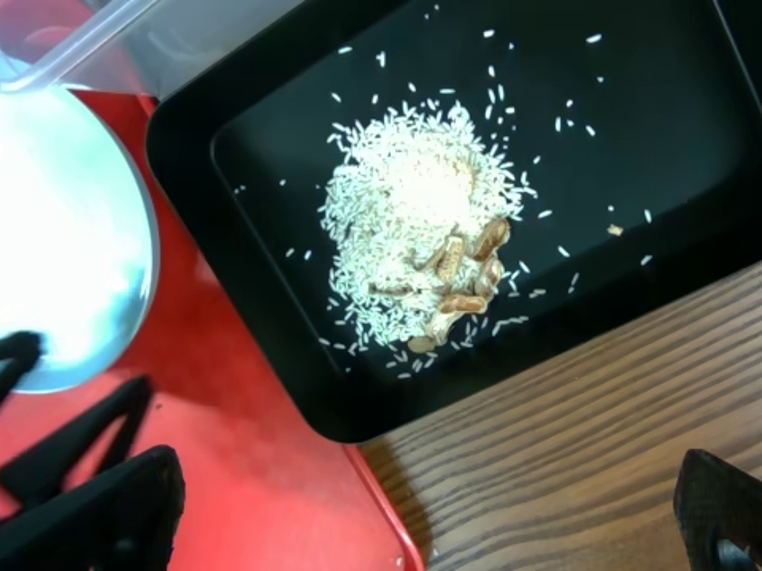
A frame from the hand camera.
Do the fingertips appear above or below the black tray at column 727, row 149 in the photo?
In the photo, the fingertips are below the black tray at column 727, row 149.
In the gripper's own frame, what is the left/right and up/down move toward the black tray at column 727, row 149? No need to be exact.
It's 14 centimetres right and 3 centimetres up.
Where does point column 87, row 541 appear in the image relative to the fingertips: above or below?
Point column 87, row 541 appears below the fingertips in the image.
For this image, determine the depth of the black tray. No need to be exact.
That's 24 centimetres.
